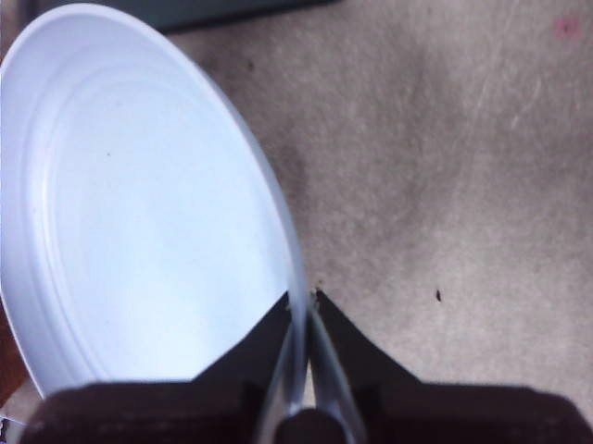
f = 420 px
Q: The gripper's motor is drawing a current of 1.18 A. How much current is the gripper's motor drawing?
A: The gripper's motor is drawing 1.18 A.
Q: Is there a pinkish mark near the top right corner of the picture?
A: Yes, there is.
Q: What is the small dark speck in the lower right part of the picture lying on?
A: The speck is on a mottled greyish-brown surface.
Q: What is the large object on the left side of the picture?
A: It is a white plate.
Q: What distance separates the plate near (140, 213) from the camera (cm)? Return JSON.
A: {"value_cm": 18.8}
